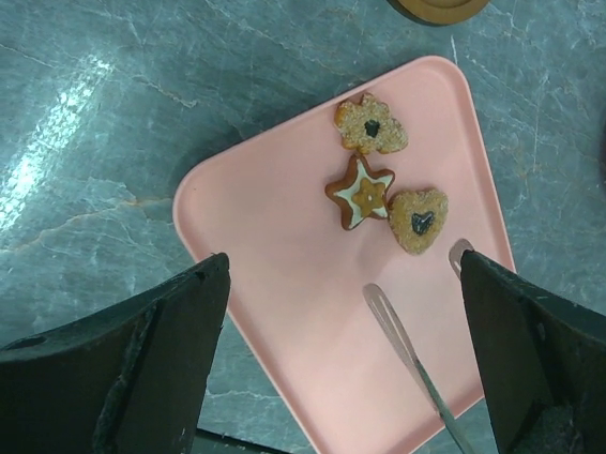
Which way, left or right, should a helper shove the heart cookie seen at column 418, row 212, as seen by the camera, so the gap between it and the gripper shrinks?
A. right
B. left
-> B
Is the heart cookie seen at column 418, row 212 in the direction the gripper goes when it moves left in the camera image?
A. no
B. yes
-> A
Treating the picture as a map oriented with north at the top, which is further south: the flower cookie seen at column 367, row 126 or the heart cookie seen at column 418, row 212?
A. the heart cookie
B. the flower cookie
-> A
